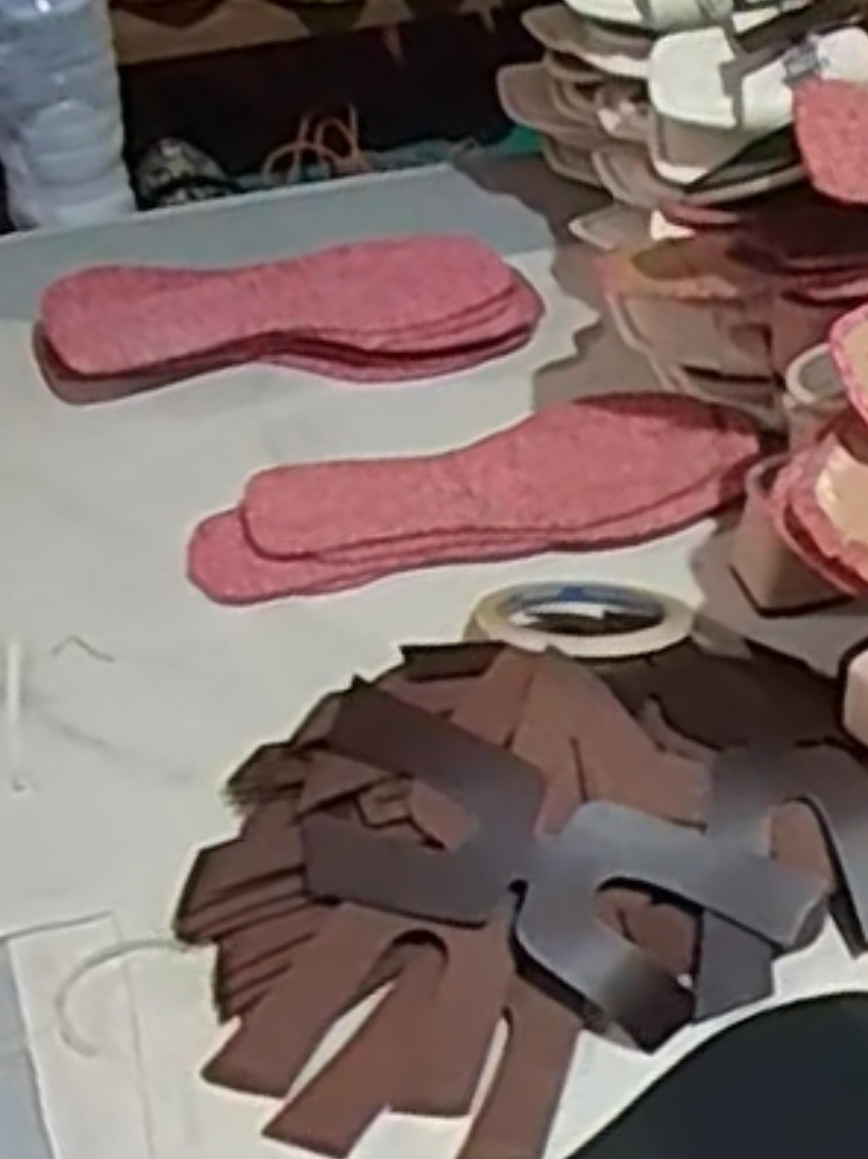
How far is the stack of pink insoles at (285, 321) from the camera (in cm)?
96.0
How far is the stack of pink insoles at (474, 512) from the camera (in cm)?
87.4
